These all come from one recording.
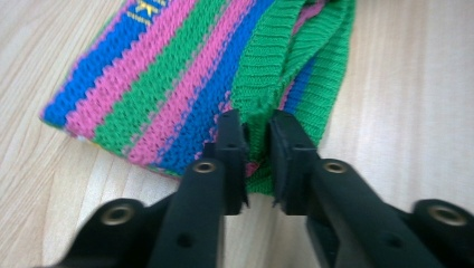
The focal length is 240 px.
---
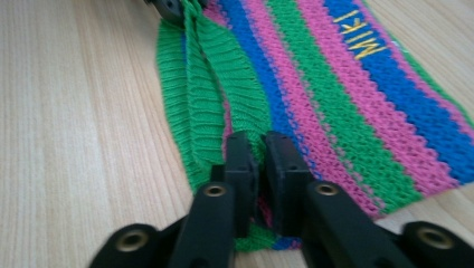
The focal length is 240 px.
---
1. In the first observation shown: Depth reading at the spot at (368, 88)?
12.5 centimetres.
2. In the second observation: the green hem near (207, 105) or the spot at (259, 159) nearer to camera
The spot at (259, 159).
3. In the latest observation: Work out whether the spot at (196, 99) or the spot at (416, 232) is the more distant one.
The spot at (196, 99).
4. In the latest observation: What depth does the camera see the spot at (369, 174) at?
9.4 centimetres.
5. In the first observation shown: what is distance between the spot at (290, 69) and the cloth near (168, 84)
5.6 centimetres.
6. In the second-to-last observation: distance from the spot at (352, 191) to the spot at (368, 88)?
8.3 centimetres.
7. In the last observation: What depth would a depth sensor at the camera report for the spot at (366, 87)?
12.0 centimetres.
